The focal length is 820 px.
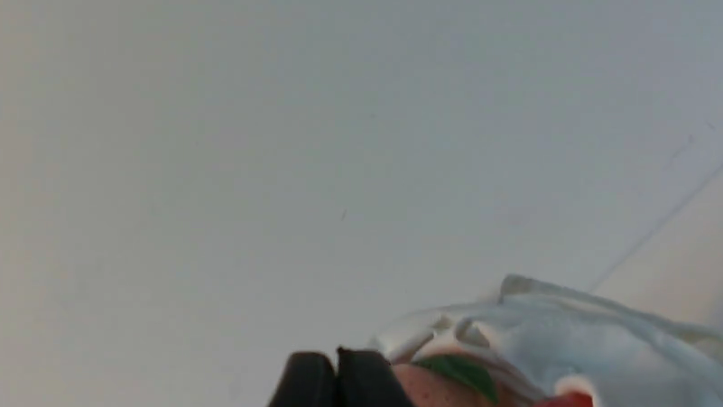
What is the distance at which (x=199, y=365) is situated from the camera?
576 mm

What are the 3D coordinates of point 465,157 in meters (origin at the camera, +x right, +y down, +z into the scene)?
(0.070, -0.031, 0.561)

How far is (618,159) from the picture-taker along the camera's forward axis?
572 mm

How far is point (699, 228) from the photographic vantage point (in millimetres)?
546

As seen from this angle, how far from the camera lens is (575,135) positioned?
565 mm

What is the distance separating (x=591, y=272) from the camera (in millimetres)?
591

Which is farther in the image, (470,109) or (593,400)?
(470,109)

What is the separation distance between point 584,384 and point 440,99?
0.961ft

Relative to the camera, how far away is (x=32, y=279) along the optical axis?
54.8 centimetres

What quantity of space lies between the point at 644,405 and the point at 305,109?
0.322 metres

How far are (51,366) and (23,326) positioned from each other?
0.116ft

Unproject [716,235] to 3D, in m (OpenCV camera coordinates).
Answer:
(0.220, 0.020, 0.527)

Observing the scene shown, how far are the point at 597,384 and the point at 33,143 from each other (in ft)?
1.297

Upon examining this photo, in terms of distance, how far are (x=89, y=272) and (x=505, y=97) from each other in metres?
0.306

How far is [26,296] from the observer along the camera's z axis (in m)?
0.551

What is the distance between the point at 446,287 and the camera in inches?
22.93

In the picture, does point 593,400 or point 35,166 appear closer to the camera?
point 593,400

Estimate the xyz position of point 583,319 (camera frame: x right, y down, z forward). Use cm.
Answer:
(9.4, 4.9, 35.6)

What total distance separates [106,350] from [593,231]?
351 mm

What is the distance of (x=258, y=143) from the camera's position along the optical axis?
542 mm

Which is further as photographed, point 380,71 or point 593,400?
point 380,71
